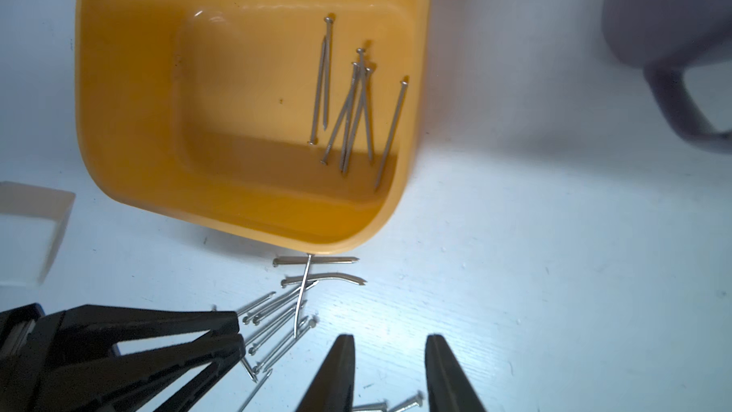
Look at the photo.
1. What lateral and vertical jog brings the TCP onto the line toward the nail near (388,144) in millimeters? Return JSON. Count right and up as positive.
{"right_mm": -1, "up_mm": 30}
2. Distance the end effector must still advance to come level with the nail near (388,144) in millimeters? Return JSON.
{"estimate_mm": 125}
